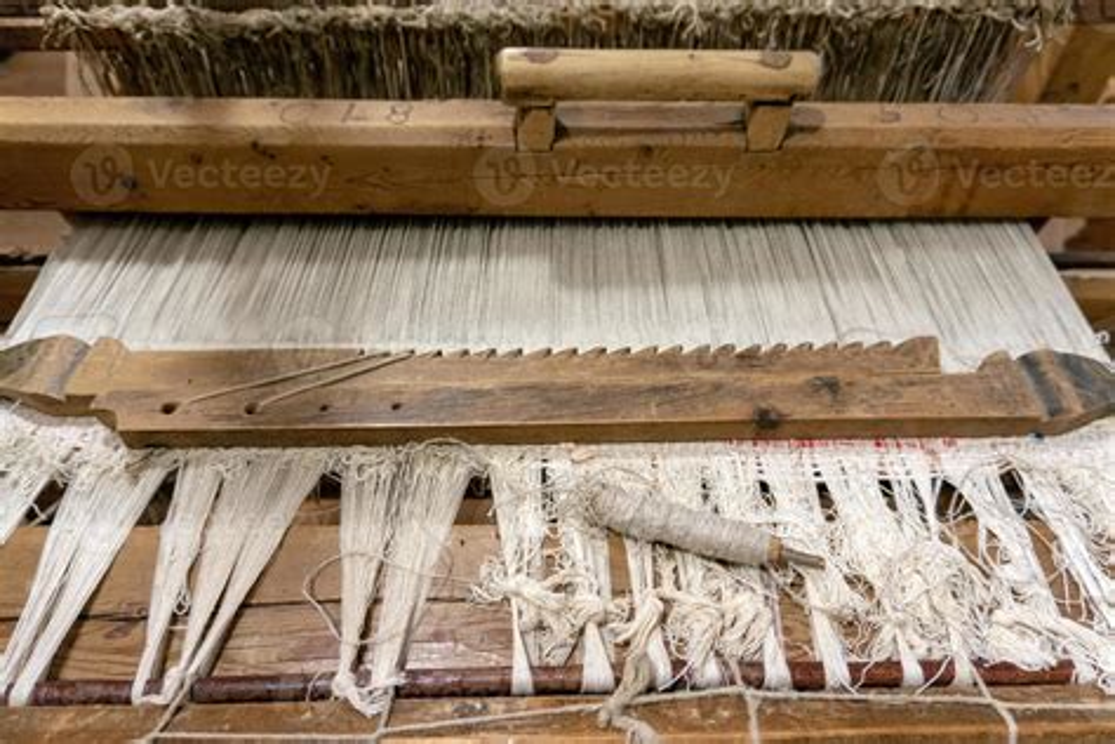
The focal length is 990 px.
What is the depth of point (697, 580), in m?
0.518
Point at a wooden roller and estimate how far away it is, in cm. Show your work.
Position in the image: (655, 85)
Opposite edges: (502, 85), (819, 81)
Span in pixels = sqrt((819 - 502)^2 + (85 - 81)^2) = 317 px
Actual span: about 18.0 cm
Depth = focal length * actual span / span in pixels = 990 * 18.0 / 317 = 56.2 cm
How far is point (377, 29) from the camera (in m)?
0.641
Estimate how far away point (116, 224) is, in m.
0.695
